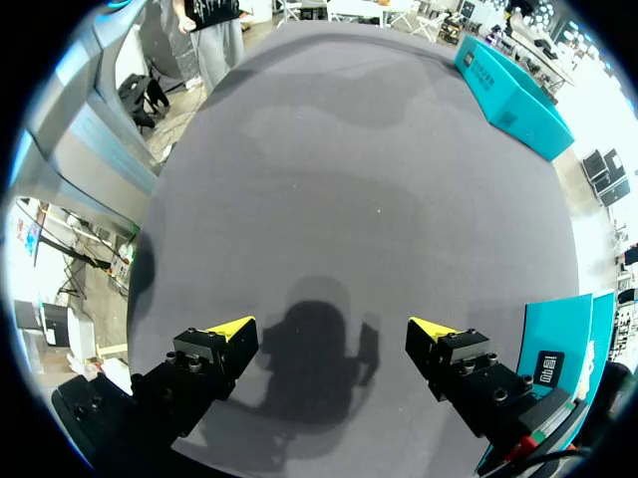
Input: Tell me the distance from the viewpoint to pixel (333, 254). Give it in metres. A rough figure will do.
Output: 0.24
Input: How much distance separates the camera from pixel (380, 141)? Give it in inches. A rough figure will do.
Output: 11
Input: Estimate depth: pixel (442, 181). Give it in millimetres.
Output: 272
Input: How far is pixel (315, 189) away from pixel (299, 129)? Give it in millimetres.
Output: 113
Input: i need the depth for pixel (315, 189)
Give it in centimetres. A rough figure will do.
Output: 26
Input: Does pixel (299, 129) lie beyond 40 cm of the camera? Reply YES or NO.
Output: NO
